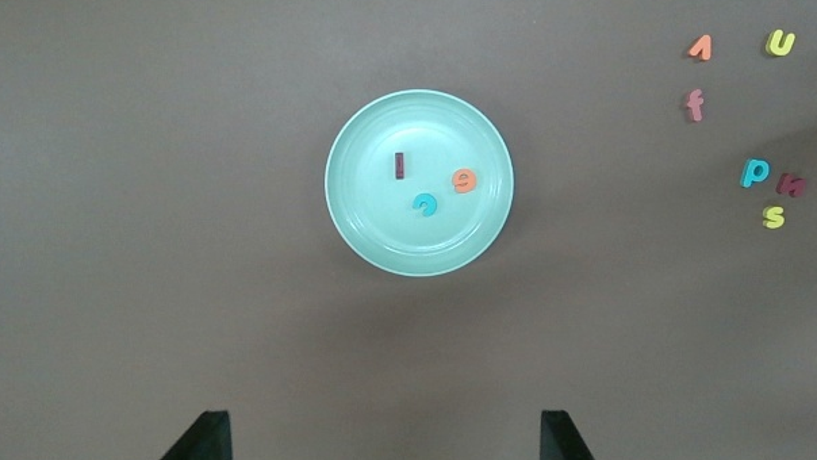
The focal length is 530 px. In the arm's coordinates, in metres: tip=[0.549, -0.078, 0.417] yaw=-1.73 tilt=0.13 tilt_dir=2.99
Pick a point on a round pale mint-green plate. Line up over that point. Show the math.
Round pale mint-green plate: pixel (441, 135)
Spot straight below the gripper: (410, 196)
Error right in the picture ≈ 0.035 m
Error up in the picture ≈ 0.063 m
Picture right, in the arm's axes = (cos(yaw), sin(yaw)) = (cos(-1.73), sin(-1.73)) = (-0.159, -0.987)
Picture up, in the arm's axes = (-sin(yaw), cos(yaw)) = (0.987, -0.159)
Move = error right · picture right + error up · picture up = 0.035 · (-0.159, -0.987) + 0.063 · (0.987, -0.159) = (0.057, -0.045) m
New position = tip + move = (0.549, -0.078) + (0.057, -0.045) = (0.606, -0.123) m
Length of the move = √(0.057² + (-0.045)²) = 0.073 m
Already lined up (within 0.02 m)? 0.073 ≥ 0.02, so no
